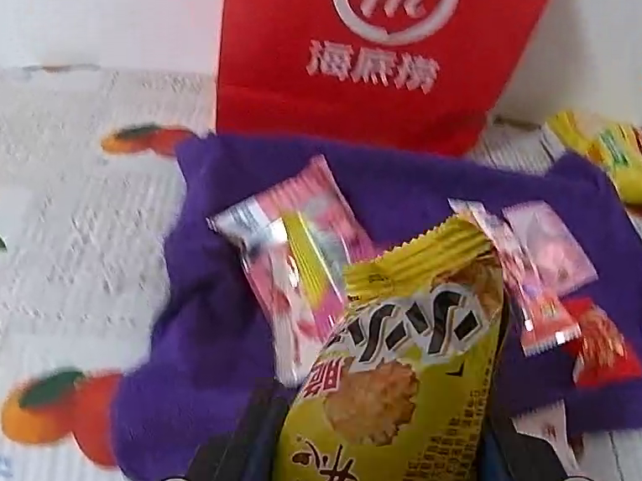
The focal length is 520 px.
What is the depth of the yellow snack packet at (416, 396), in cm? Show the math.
Real span ≈ 3.5 cm
Opposite edges: (300, 390), (486, 401)
Apparent span = sqrt((486 - 300)^2 + (401 - 390)^2) = 186 px
Depth = focal length * real span / apparent span = 520 * 3.5 / 186 = 9.8 cm
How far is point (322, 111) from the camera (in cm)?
38.9
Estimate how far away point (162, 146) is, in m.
0.377
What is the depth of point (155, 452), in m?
0.206
